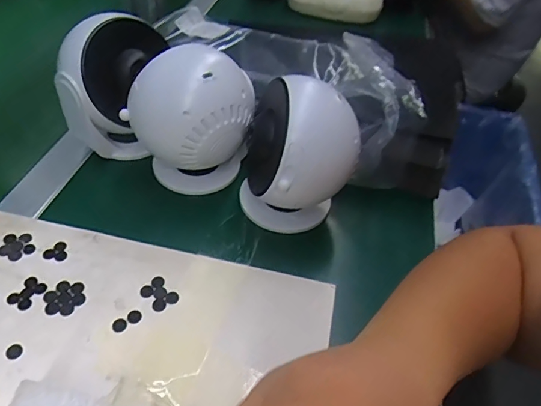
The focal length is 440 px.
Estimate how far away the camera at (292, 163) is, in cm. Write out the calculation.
Edges: (295, 74), (295, 233)
Physical size ≈ 13.5 cm
Size in the image = 233 - 74 = 159 px
Depth = focal length * physical size / size in the image = 440 * 13.5 / 159 = 37.4 cm
